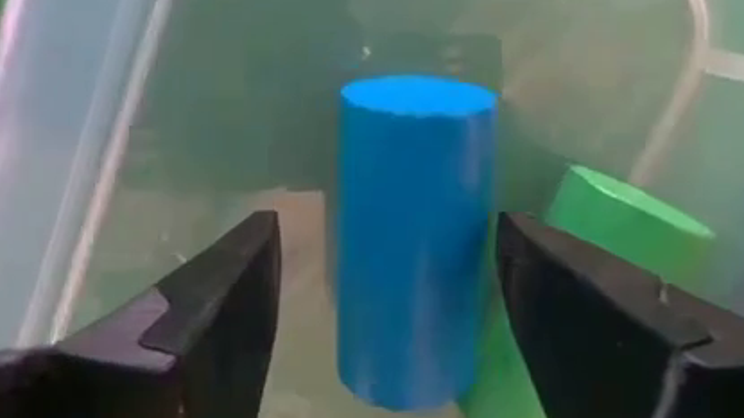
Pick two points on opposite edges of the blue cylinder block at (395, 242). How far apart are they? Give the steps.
Physical span ≈ 2.9 cm
Opposite edges: (337, 241), (482, 244)
Apparent span = √((482 - 337)² + (244 - 241)²) = 145 px
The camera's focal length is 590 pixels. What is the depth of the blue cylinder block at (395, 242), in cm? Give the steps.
Distance = focal length · physical span / apparent span = 590 · 2.9 / 145 = 11.8 cm
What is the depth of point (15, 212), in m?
0.136
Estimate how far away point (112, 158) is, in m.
0.134
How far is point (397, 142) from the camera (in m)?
0.106
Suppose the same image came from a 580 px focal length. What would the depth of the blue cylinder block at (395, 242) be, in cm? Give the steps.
Distance = focal length · physical span / apparent span = 580 · 2.9 / 145 = 11.6 cm
